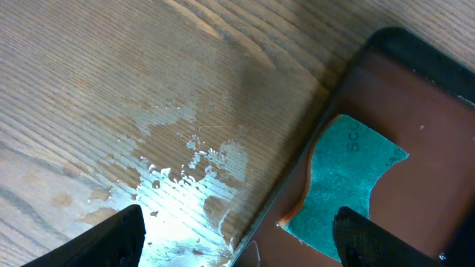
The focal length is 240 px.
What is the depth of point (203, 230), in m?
0.240
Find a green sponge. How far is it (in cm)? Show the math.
Location: (355, 155)
Edges: (303, 240), (373, 130)
Apparent span = sqrt((373 - 303)**2 + (240 - 130)**2) = 130 px
Physical span ~ 11.3 cm
Depth = focal length * physical span / apparent span = 240 * 11.3 / 130 = 20.9 cm
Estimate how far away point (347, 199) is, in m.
0.210
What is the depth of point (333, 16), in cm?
23.5
